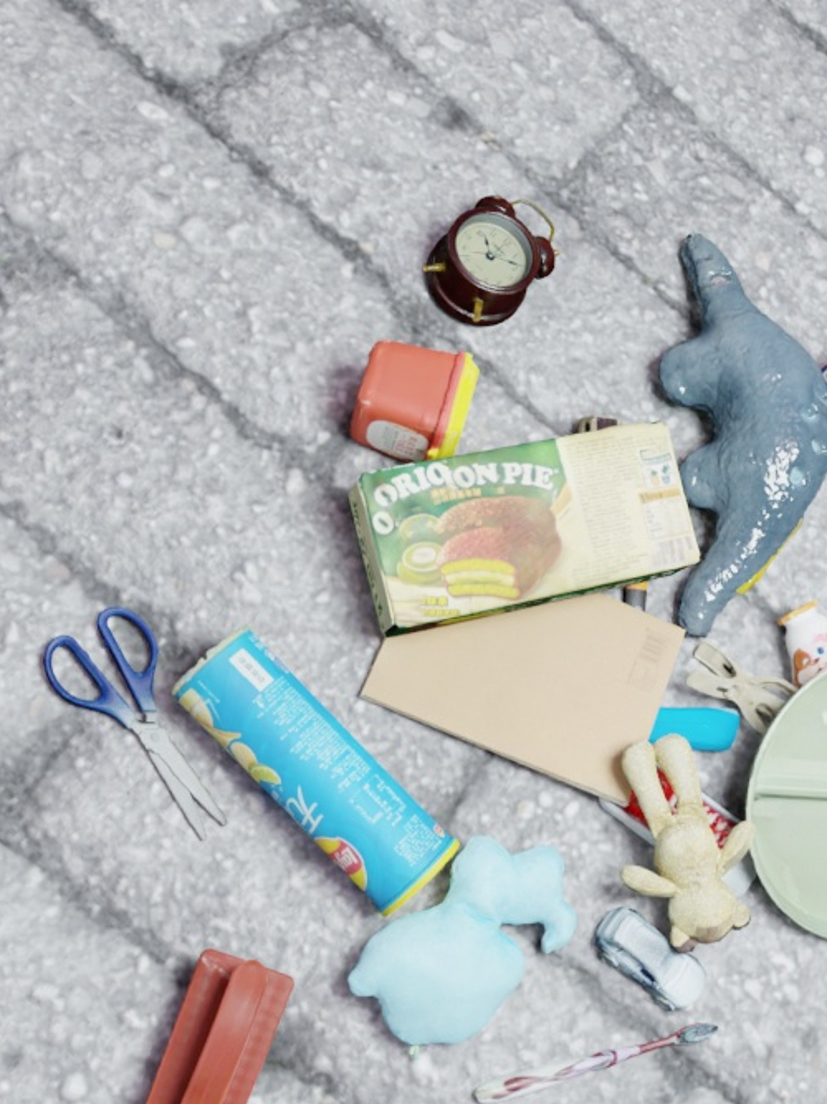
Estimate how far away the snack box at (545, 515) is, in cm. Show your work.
Opposite edges: (362, 559), (684, 491)
Actual size parallel to the image plane ≈ 24.2 cm
Apparent size = √((684 - 362)² + (559 - 491)²) = 329 px
Focal length ≈ 1520 px
Distance = focal length · actual size / apparent size = 1520 · 24.2 / 329 = 111.8 cm
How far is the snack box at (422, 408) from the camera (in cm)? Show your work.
Opposite edges: (426, 348), (399, 460)
Actual size parallel to the image plane ≈ 8.6 cm
Apparent size = √((426 - 399)² + (460 - 348)²) = 115 px
Distance = focal length · actual size / apparent size = 1520 · 8.6 / 115 = 113.7 cm
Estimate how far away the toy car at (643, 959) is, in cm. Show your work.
Opposite edges: (600, 920), (700, 1000)
Actual size parallel to the image plane ≈ 9.3 cm
Apparent size = √((700 - 600)² + (1000 - 920)²) = 128 px
Distance = focal length · actual size / apparent size = 1520 · 9.3 / 128 = 110.4 cm
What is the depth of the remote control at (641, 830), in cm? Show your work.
Opposite edges: (598, 801), (752, 884)
Actual size parallel to the image plane ≈ 13.2 cm
Apparent size = √((752 - 598)² + (884 - 801)²) = 175 px
Distance = focal length · actual size / apparent size = 1520 · 13.2 / 175 = 114.7 cm
